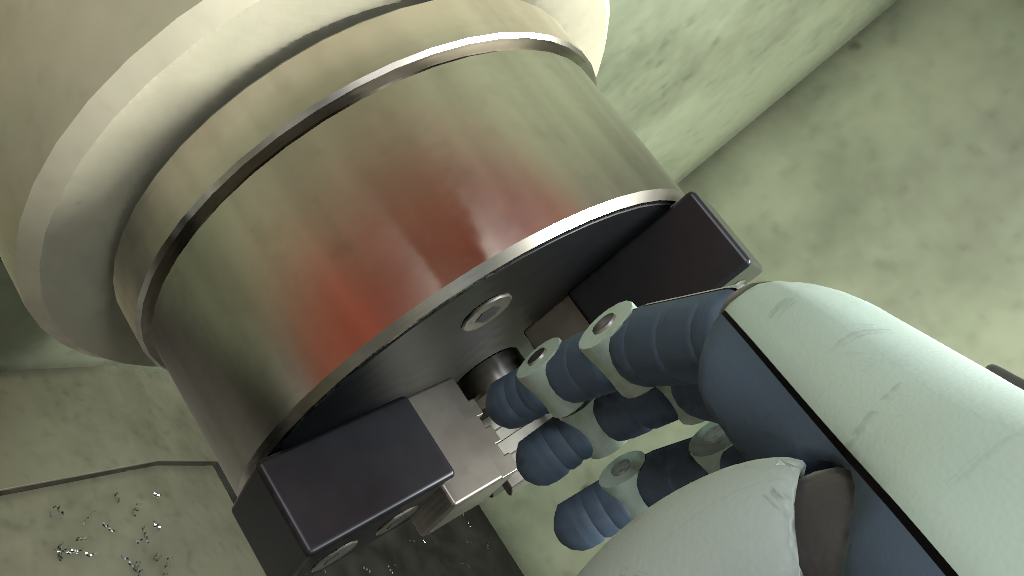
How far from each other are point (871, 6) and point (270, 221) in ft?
2.160

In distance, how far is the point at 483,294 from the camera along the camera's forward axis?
0.598 ft

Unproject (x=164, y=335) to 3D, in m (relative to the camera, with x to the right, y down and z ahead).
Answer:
(-0.087, 0.012, 0.208)

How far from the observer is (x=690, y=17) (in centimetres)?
50.5

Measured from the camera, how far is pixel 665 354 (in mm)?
135

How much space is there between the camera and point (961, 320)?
0.691m

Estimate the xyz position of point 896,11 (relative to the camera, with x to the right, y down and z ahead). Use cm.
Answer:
(33.2, -23.9, 72.1)

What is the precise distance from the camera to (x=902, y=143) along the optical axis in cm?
71.4

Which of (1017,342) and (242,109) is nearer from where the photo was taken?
(242,109)

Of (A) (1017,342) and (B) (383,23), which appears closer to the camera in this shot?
(B) (383,23)

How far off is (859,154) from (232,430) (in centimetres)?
66.6

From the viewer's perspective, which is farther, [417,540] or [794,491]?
[417,540]

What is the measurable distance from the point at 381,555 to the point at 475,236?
0.562 meters

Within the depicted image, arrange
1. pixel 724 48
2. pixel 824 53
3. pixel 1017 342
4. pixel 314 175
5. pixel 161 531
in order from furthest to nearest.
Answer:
1. pixel 824 53
2. pixel 1017 342
3. pixel 724 48
4. pixel 161 531
5. pixel 314 175

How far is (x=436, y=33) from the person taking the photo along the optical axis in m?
0.193

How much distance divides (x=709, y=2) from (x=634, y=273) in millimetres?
348

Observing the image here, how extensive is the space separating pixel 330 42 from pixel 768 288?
0.389ft

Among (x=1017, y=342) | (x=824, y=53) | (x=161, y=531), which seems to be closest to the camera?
(x=161, y=531)

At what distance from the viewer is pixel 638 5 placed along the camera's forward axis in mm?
454

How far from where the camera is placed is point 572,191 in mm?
185

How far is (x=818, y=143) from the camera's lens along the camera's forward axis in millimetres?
741

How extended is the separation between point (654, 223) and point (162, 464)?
1.059 feet

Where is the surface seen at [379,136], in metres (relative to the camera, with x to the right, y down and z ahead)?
(-0.029, -0.033, 0.182)
